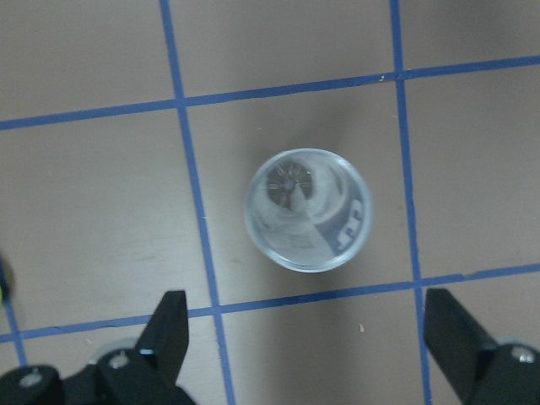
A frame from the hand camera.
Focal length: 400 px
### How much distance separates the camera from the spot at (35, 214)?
17.3 in

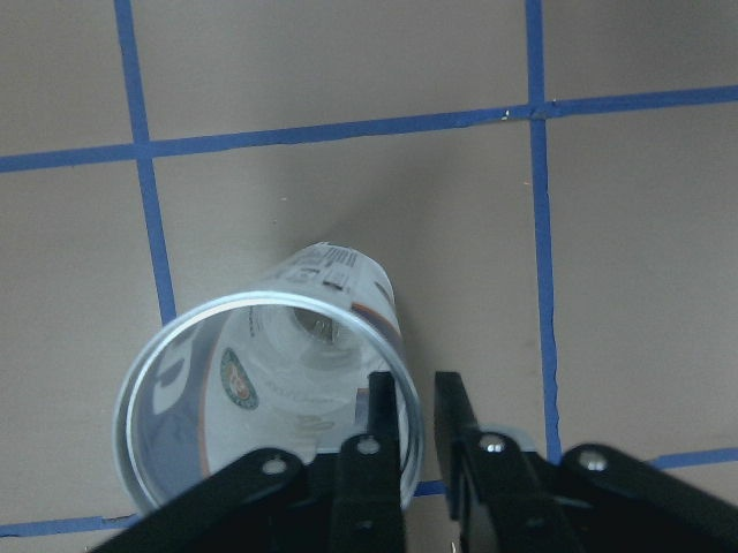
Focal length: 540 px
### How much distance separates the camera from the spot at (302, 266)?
9.4 in

